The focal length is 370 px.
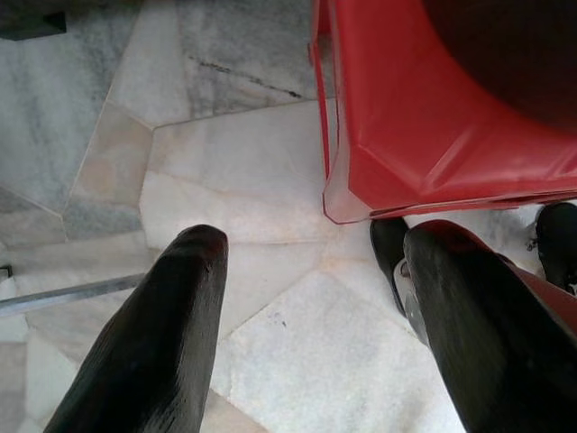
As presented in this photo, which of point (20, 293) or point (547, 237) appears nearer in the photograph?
point (547, 237)

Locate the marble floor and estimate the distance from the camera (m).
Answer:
(226,207), 0.640 m

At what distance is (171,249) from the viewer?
8.1 centimetres

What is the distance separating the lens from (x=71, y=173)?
67.1cm

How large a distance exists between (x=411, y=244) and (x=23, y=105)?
2.654 feet

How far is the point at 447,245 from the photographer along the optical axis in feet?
0.274

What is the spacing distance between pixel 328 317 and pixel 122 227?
404 mm

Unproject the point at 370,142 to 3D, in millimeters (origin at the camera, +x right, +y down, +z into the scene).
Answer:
(36, -34, 167)

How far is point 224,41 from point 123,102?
8.16 inches

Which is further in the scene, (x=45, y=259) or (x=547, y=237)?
(x=45, y=259)

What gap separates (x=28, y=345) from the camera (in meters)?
0.711

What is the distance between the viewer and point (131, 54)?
0.636 meters

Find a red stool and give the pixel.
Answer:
(433, 108)

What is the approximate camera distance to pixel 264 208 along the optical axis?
0.632 meters

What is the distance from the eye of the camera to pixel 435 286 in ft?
0.285

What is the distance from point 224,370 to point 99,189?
15.68 inches

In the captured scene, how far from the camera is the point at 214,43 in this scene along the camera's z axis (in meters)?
0.616

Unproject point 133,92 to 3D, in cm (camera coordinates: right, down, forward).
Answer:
(-28.0, -21.9, 64.2)
